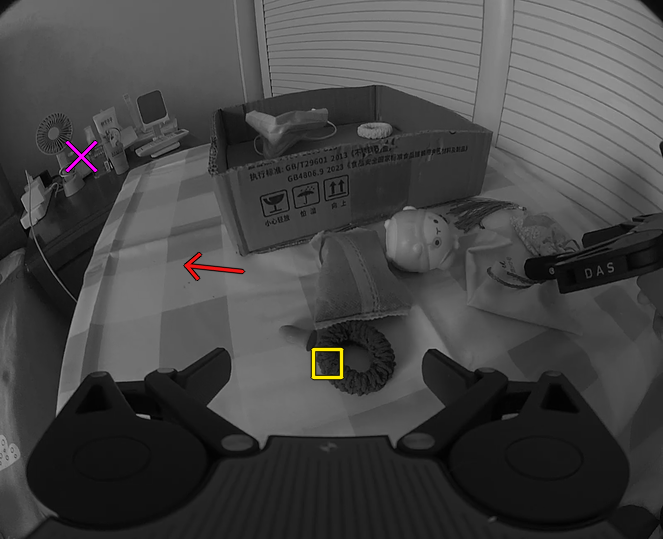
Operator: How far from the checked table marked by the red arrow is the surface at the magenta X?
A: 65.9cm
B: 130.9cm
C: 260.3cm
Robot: A
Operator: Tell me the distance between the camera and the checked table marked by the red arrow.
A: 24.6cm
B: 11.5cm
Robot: A
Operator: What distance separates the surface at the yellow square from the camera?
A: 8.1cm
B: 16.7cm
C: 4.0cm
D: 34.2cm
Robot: B
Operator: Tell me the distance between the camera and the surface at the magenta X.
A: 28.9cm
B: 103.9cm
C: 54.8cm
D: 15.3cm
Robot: C
